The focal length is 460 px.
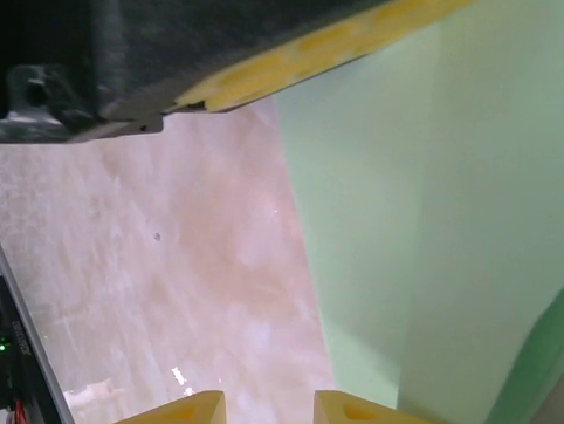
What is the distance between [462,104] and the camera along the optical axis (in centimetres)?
9.0

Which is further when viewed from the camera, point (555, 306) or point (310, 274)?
point (310, 274)

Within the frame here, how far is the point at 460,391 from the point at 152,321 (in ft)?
0.444

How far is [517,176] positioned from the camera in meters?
0.083

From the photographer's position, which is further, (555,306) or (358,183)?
(358,183)

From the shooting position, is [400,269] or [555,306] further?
[400,269]

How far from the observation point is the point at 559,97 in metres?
0.078

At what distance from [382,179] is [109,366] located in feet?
0.626

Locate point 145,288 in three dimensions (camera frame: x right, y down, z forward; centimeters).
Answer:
(-5.9, 3.3, 19.4)

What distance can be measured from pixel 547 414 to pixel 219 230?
0.103 m

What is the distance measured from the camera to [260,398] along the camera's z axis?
13.9 cm

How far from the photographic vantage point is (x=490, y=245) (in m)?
0.087

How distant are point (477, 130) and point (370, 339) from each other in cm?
5.2

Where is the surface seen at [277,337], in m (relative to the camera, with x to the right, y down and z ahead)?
(-0.001, 0.037, 0.132)

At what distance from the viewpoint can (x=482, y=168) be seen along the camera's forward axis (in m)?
0.087

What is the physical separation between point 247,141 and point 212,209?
0.093 ft

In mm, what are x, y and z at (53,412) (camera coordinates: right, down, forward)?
(-163, 143, 314)

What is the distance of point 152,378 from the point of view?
19.4 cm

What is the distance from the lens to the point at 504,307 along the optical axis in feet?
0.278

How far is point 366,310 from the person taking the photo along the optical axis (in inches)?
4.26

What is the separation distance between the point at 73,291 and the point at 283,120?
20.3 cm

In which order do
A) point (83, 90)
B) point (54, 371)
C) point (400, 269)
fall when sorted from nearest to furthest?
point (83, 90)
point (400, 269)
point (54, 371)

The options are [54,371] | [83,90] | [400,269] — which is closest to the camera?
[83,90]
